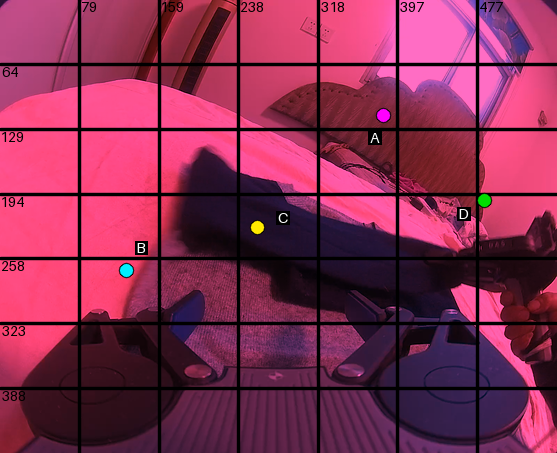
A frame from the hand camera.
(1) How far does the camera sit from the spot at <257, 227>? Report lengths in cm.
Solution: approximately 22.4 centimetres
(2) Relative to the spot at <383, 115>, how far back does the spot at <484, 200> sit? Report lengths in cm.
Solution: approximately 44.5 centimetres
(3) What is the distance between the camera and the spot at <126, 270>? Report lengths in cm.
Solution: approximately 14.8 centimetres
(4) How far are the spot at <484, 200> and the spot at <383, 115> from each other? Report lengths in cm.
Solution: approximately 137.7 centimetres
